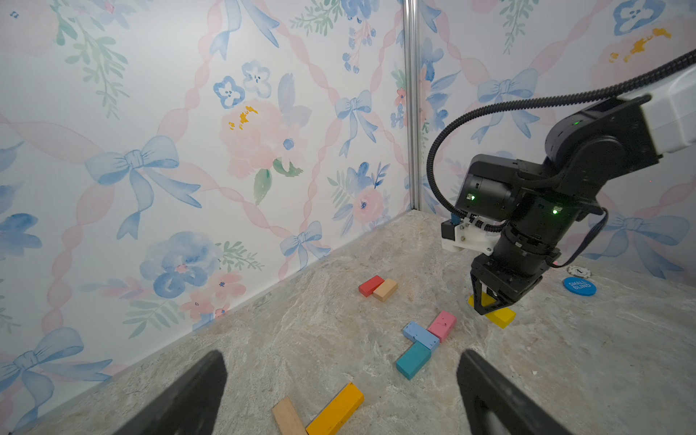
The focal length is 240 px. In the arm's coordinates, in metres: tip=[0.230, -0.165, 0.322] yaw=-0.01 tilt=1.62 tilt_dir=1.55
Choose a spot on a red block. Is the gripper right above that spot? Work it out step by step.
Red block: at (443, 325)
Spot straight below the gripper: below the picture
Offset right in the picture ≈ 0.146 m
Offset up in the picture ≈ 0.278 m
Picture right, in the arm's axes = (cos(yaw), sin(yaw)) = (cos(-0.01), sin(-0.01)) = (1.000, -0.010)
Picture up, in the arm's axes = (-sin(yaw), cos(yaw)) = (0.010, 1.000)
Move = offset right × picture right + offset up × picture up = 0.146 × (1.000, -0.010) + 0.278 × (0.010, 1.000) = (0.149, 0.277) m
New position = tip + move = (0.230, -0.165) + (0.149, 0.277) = (0.379, 0.112) m
Length of the move = √(0.149² + 0.277²) = 0.315 m
Lined up (within 0.02 m)? 0.315 ≥ 0.02, so no
